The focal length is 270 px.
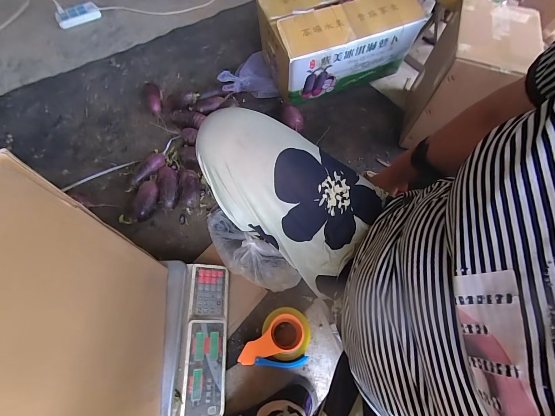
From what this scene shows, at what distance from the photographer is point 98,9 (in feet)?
3.886

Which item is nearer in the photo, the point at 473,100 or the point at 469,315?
the point at 469,315

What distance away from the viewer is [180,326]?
60.1 cm

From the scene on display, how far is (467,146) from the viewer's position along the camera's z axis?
1.303 ft

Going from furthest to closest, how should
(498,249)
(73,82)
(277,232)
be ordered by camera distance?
(73,82), (277,232), (498,249)

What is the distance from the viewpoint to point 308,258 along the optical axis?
1.396 feet

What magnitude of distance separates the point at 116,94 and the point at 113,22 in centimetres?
41.8

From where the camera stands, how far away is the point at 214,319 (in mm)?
645

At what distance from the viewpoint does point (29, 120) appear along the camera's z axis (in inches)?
36.77

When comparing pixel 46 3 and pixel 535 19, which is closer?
pixel 535 19

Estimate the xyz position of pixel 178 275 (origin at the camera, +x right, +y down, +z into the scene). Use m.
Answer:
(-0.233, 0.157, 0.635)

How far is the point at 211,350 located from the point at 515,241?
614mm

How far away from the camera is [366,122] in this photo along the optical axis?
0.985 m

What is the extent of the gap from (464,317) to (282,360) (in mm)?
502

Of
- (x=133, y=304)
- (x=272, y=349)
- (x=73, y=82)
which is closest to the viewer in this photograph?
(x=133, y=304)

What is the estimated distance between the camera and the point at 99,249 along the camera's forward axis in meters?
0.391

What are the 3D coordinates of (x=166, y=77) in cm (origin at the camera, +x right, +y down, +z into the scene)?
(-43.0, -50.5, 105.4)

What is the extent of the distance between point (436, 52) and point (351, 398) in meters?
1.027

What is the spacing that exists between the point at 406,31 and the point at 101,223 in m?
0.956

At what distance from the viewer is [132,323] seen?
1.483ft

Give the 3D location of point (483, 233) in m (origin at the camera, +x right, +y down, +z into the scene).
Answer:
(0.148, 0.019, 0.195)

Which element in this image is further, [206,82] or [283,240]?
[206,82]

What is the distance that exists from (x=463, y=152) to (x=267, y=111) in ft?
2.408
